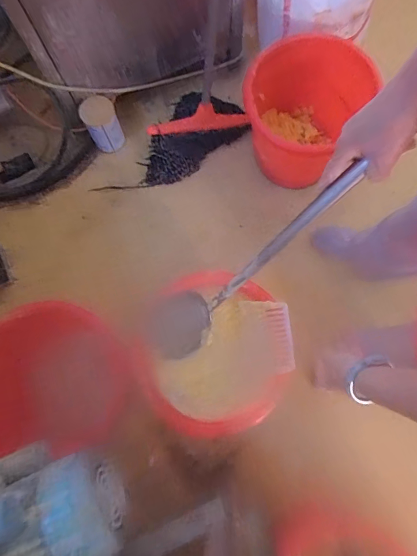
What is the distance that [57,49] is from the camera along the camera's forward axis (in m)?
1.002

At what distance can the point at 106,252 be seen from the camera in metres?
1.217

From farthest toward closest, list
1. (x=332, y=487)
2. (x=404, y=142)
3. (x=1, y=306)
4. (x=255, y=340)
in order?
(x=1, y=306), (x=332, y=487), (x=255, y=340), (x=404, y=142)

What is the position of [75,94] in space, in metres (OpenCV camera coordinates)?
(-0.374, -0.516, 1.124)

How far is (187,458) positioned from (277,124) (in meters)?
0.917

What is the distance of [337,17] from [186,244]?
72.1 cm

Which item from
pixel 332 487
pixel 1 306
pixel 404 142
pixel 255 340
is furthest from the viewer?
pixel 1 306

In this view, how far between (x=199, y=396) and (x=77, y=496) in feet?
1.034

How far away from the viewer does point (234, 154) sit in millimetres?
1203

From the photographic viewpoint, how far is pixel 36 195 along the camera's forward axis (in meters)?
1.249

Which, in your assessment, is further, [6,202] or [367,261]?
[6,202]

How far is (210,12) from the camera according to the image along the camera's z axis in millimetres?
1076

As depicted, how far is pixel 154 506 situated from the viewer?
3.136 ft

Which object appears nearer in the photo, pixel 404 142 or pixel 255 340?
pixel 404 142

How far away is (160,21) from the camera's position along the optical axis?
1.055 m

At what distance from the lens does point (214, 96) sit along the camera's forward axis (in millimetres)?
1274

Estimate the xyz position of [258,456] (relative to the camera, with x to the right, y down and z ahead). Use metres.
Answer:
(0.131, 0.472, 1.043)

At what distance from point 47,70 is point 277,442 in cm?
115.2

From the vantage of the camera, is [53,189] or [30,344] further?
[53,189]

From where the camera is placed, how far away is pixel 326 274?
3.532ft

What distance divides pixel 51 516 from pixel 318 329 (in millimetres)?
748

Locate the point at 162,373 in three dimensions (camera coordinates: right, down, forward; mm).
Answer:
(-103, 214, 892)

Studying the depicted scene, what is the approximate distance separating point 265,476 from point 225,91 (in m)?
1.136
